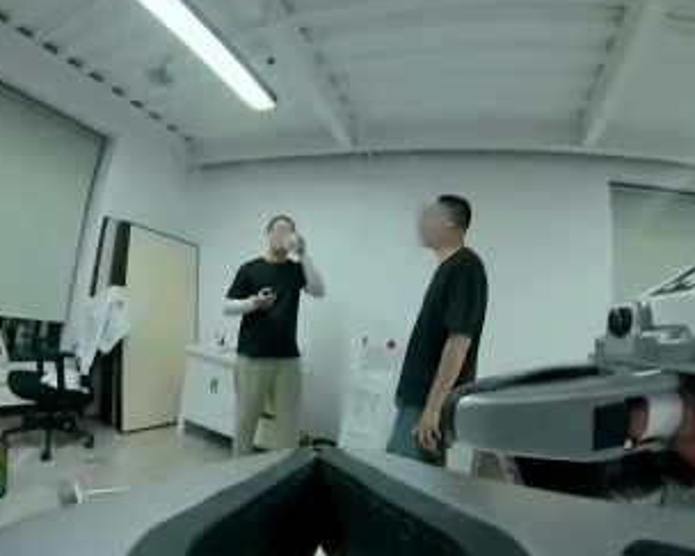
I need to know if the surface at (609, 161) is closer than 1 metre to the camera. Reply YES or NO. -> NO
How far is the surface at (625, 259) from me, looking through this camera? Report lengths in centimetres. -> 248.6 centimetres
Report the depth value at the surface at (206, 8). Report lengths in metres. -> 1.745 metres
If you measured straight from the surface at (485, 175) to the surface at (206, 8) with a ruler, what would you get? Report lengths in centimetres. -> 247.2 centimetres
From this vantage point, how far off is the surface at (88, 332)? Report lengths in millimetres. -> 2189 millimetres
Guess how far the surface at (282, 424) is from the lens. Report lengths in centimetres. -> 222.6 centimetres
